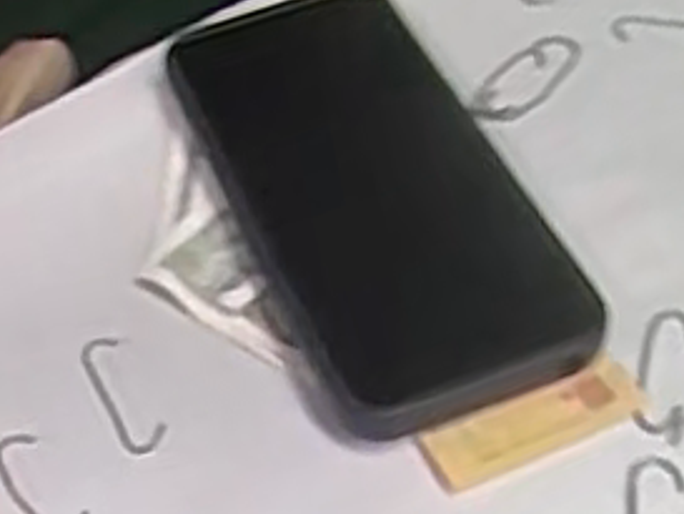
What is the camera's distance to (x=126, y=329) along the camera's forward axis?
0.448 m

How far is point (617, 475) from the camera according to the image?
0.407 metres

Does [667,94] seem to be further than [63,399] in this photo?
Yes

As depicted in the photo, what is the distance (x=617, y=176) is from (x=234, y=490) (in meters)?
0.161

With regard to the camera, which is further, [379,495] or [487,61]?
[487,61]

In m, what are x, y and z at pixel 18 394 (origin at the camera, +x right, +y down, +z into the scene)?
(-0.093, 0.040, 0.433)

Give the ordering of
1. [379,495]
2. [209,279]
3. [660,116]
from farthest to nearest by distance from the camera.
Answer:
[660,116], [209,279], [379,495]

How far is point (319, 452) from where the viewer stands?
415 mm

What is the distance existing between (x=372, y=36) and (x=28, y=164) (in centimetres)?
12.4

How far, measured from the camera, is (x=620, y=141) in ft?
1.612

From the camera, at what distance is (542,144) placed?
48.9 centimetres

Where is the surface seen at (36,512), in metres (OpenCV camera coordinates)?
(-0.082, 0.069, 0.405)

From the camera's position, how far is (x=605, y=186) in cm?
47.6

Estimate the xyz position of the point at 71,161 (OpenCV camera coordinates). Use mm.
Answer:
(-89, -31, 497)

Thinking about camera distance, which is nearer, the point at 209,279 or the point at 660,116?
the point at 209,279

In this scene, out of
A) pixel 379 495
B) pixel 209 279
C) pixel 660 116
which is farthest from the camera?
pixel 660 116

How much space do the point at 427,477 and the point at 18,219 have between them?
161mm

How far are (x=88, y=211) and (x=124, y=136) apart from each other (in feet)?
0.122

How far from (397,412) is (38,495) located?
10.0 centimetres

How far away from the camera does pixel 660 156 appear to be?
1.596ft

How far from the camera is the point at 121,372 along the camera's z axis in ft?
1.433

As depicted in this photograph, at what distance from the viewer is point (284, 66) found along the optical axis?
19.22 inches

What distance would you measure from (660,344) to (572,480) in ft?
0.170
